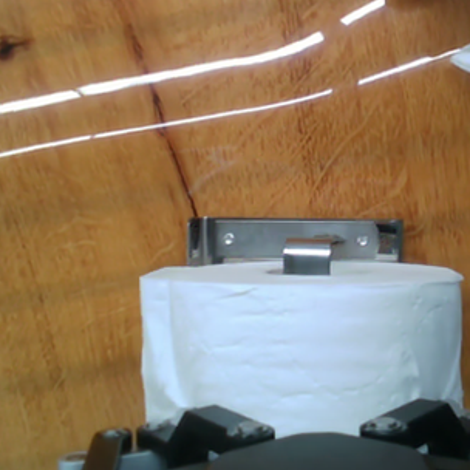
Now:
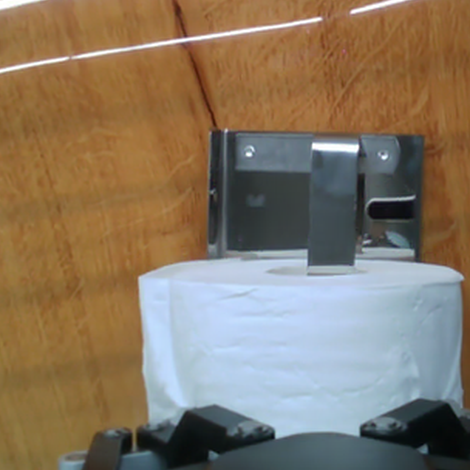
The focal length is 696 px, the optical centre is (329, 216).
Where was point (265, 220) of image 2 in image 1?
hidden
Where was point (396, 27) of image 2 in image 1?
[373, 110]
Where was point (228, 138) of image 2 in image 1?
[207, 224]
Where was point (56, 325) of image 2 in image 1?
[39, 415]
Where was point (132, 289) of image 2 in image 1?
[114, 378]
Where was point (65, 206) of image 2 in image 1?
[47, 296]
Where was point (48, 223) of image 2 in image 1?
[30, 313]
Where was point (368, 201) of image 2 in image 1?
hidden
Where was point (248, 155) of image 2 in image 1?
[227, 242]
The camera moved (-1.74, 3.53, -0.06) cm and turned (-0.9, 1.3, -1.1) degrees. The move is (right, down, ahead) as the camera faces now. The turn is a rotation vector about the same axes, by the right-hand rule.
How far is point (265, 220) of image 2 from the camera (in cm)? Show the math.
Same point in image 1: hidden, so can't triangulate
Depth ≈ 33.3 cm
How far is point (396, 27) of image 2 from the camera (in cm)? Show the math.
Same point in image 1: (373, 110)
Lens distortion: small
Without the rotation = (373, 110) rotated by (0.9, -1.3, 1.1) degrees = (359, 100)
Disparity in y = 100 - 27 = 73 px
Pixels from centre = 100 - 216 = -116 px
Depth = (focal length · move down - pixels from centre · move ahead) / disparity = (696 · 3.53 - (-116) · (-0.06)) / 73 = (2456.88 - 6.96) / 73 = 2449.92 / 73 = 33.6 cm
